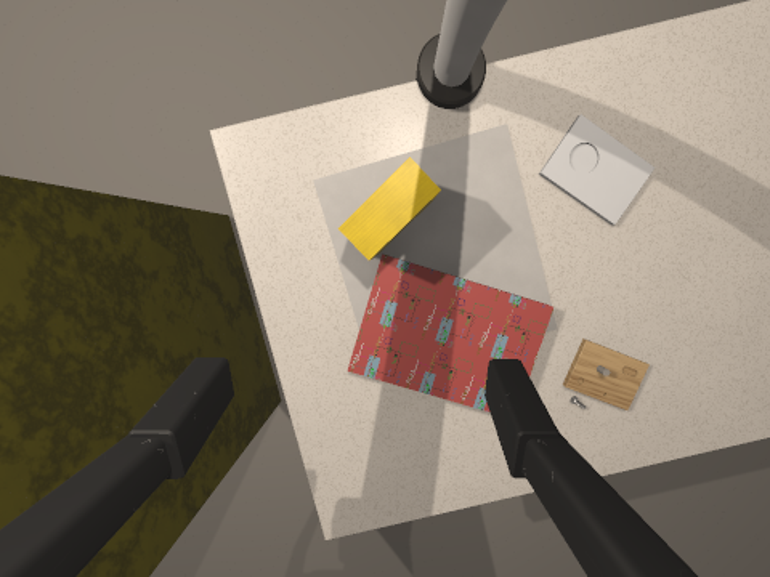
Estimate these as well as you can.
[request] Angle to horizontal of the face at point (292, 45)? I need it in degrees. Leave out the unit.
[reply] 0
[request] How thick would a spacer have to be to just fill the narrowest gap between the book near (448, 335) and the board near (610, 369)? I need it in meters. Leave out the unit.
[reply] 0.06
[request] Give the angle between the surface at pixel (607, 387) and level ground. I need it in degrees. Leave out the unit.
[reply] 1
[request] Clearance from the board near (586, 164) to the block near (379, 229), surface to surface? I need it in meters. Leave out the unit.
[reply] 0.15
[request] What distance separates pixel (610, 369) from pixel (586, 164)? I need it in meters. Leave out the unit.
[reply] 0.29
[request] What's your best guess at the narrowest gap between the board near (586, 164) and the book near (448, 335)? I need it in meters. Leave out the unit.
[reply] 0.14
